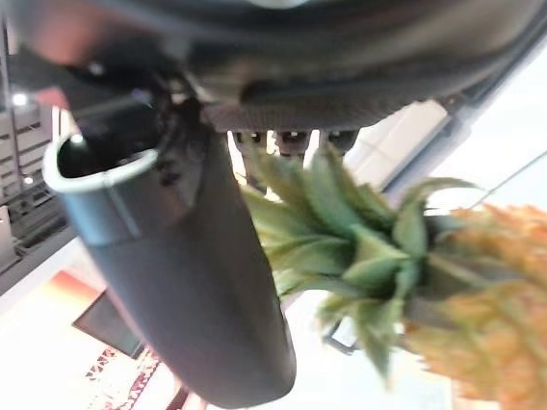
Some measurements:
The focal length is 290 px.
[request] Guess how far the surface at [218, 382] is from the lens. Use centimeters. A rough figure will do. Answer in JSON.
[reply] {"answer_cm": 8}
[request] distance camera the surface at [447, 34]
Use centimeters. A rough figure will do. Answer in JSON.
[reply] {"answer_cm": 5}
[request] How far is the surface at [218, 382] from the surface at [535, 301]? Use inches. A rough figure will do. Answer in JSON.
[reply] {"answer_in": 5}
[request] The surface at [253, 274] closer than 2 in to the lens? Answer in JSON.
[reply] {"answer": false}
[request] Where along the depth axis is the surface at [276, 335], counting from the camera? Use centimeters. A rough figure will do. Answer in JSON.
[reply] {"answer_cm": 9}
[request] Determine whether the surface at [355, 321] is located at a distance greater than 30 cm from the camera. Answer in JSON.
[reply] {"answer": false}
